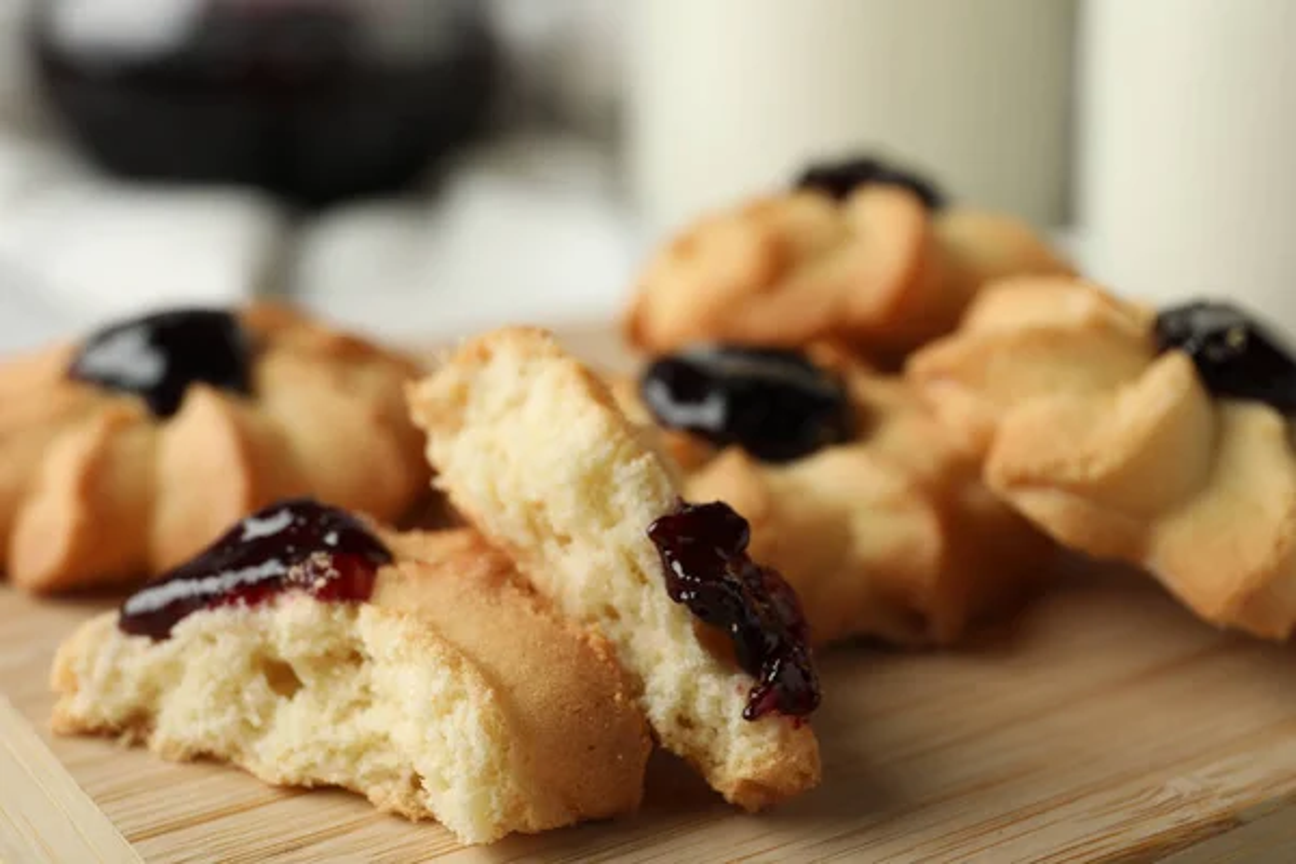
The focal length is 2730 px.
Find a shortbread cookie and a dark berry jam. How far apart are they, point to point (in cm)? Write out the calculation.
Shortbread cookie: at (368, 675), depth ≈ 23.6 cm
Dark berry jam: at (264, 567), depth ≈ 24.3 cm
Offset in the image plane ≈ 1.3 cm
Depth offset = 24.3 - 23.6 = 0.7 cm
Straight-line distance = √(offset in the image plane² + depth offset²) = √(1.3² + 0.7²) = 1.5 cm
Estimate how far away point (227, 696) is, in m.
0.239
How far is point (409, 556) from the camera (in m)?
0.248
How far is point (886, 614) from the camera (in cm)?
27.0
